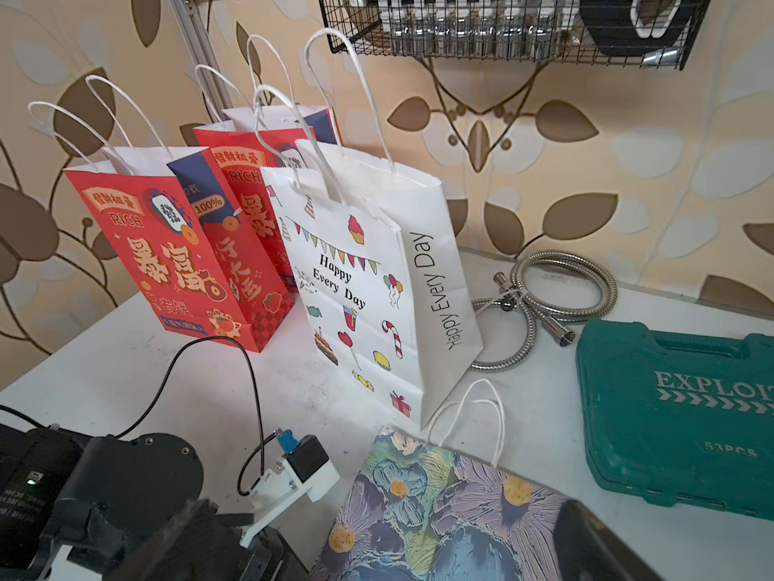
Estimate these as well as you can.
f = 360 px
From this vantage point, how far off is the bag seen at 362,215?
Around 27.3 cm.
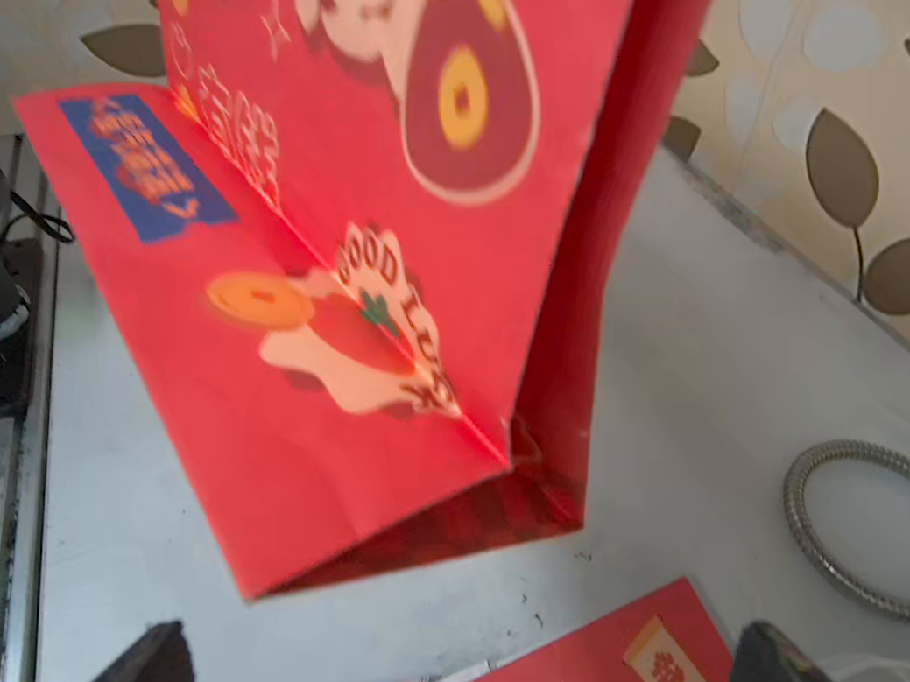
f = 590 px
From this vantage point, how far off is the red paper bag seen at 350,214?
Around 13.9 cm.
